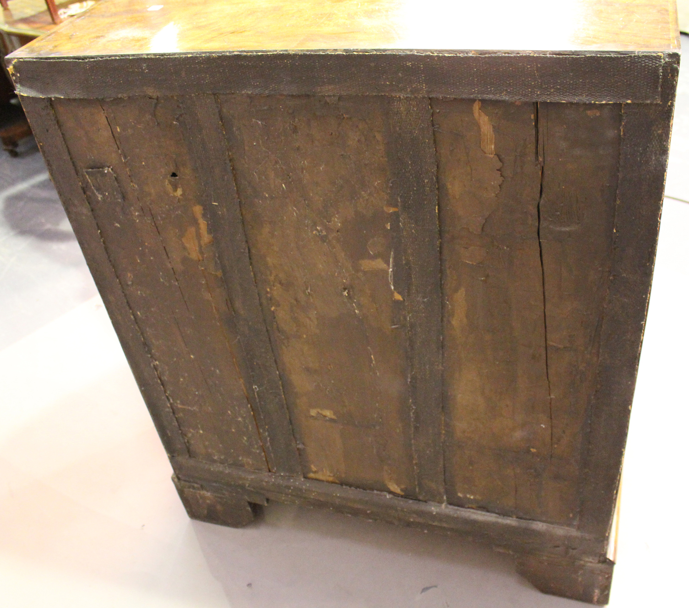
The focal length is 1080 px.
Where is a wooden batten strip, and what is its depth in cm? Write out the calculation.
Position in the image: (420, 282)
Edge pixels: (409, 98), (431, 500)
Size in the image = √((431 - 409)² + (500 - 98)²) = 403 px
Physical size ≈ 52.4 cm
Distance from the camera = focal length × physical size / size in the image = 1080 × 52.4 / 403 = 140.4 cm
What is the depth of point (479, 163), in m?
1.30
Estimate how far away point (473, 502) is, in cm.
165.4
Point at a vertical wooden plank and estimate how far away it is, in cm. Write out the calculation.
Position in the image: (628, 297)
Edge pixels: (593, 532), (669, 53)
Size in the image = √((669 - 593)² + (532 - 53)²) = 485 px
Physical size ≈ 59.5 cm
Distance from the camera = focal length × physical size / size in the image = 1080 × 59.5 / 485 = 132.5 cm
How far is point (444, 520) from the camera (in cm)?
167.8
